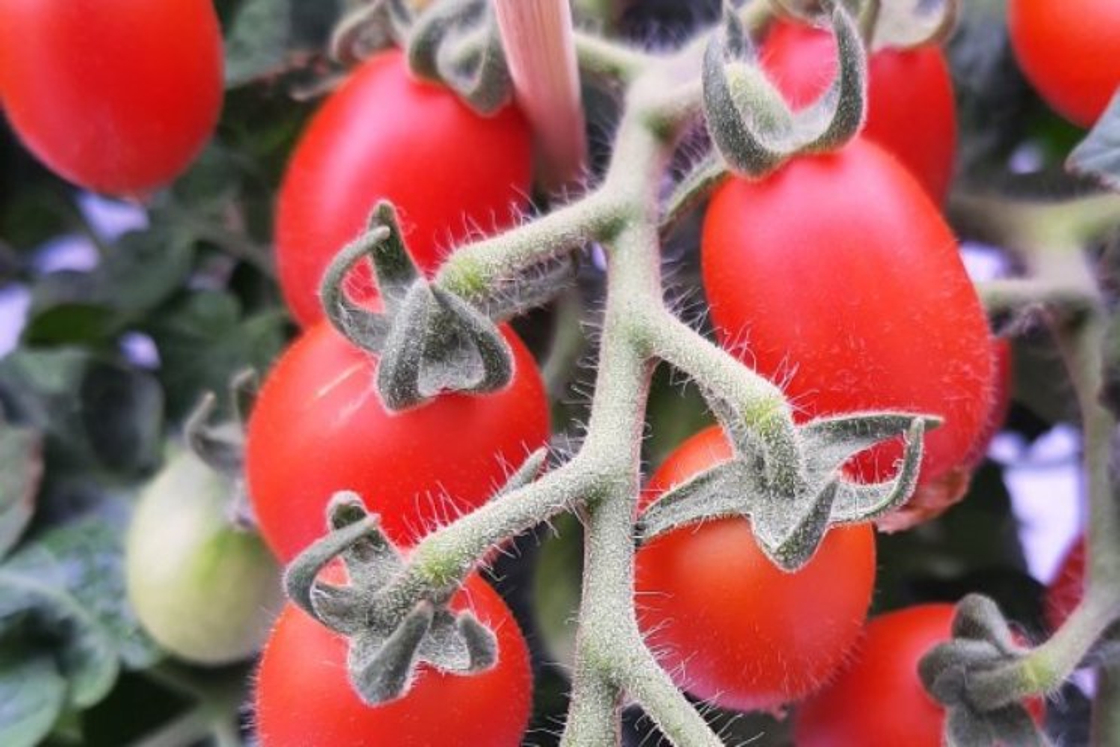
Measured from the camera, the small green stem seen at 526,247 is 21.5 cm away.
Between the green tomato seen at 199,568 and the tomato calyx seen at 804,500, the nearer to the camera turns out to be the tomato calyx.
From the lens, the ripe red tomato seen at 852,298 is about 21.4 cm away.
